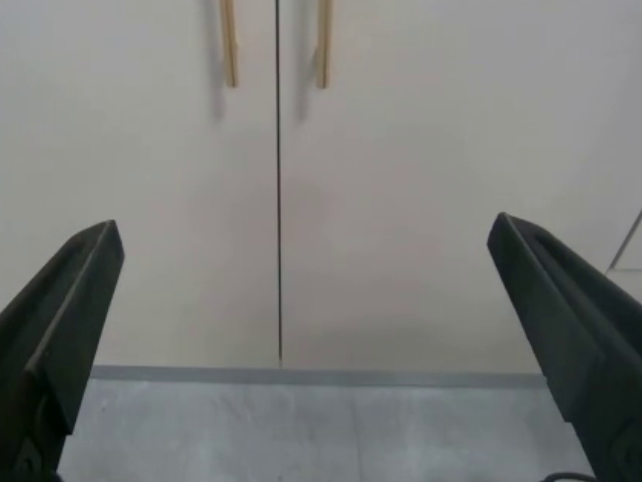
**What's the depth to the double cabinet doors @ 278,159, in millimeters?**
508

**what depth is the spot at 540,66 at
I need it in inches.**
18.2

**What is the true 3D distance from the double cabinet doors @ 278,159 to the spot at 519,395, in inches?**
23.2

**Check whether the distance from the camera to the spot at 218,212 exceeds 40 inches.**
No.

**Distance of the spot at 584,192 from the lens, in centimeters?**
54.9

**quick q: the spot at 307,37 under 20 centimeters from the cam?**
No.

